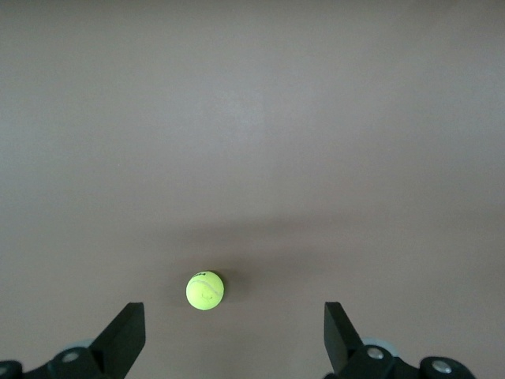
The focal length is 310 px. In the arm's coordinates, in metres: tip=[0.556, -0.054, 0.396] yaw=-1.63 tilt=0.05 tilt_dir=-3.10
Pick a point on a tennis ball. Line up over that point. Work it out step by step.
Tennis ball: at (206, 287)
Going straight down, the gripper lands at: (248, 193)
Gap right in the image ≈ -0.080 m
Gap up in the image ≈ -0.165 m
Image right, in the arm's axes = (cos(yaw), sin(yaw)) = (cos(-1.63), sin(-1.63)) = (-0.059, -0.998)
Image up, in the arm's axes = (-sin(yaw), cos(yaw)) = (0.998, -0.059)
Move = gap right × image right + gap up × image up = -0.080 × (-0.059, -0.998) + (-0.165) × (0.998, -0.059) = (-0.160, 0.090) m
Target = tip + move = (0.556, -0.054) + (-0.160, 0.090) = (0.396, 0.036) m
Distance to move = √((-0.160)² + 0.090²) = 0.184 m
Lined up already (within 0.02 m)? 0.184 ≥ 0.02, so no
